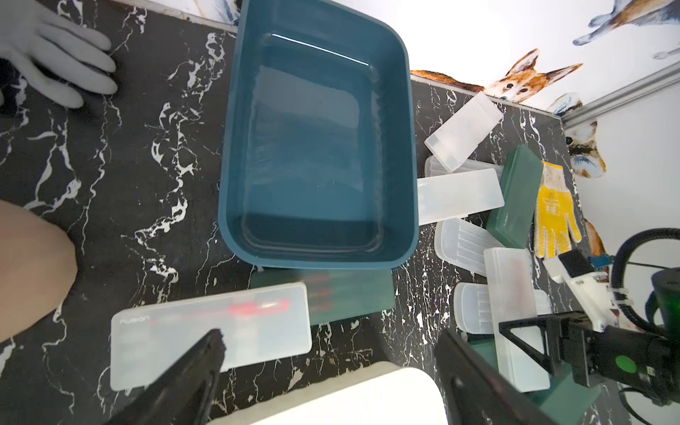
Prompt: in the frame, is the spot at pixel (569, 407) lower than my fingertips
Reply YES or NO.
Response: YES

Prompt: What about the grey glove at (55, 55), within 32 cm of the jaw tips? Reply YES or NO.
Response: NO

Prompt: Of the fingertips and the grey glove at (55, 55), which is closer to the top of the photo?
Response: the grey glove at (55, 55)

